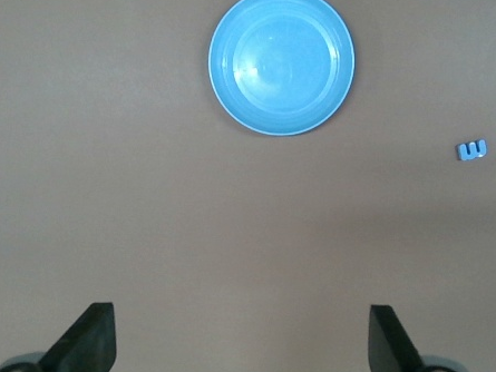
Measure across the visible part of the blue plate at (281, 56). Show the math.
True size ≈ 19.9 cm
Edges: (210, 61), (353, 61)
Apparent size = 353 - 210 = 143 px
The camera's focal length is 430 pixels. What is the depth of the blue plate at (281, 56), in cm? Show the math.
Depth = focal length · true size / apparent size = 430 · 19.9 / 143 = 59.8 cm
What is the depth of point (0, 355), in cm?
68.7
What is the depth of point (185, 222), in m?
0.65
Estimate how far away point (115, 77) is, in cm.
62.6
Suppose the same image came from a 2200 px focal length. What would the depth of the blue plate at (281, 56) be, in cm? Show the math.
Depth = focal length · true size / apparent size = 2200 · 19.9 / 143 = 306.2 cm
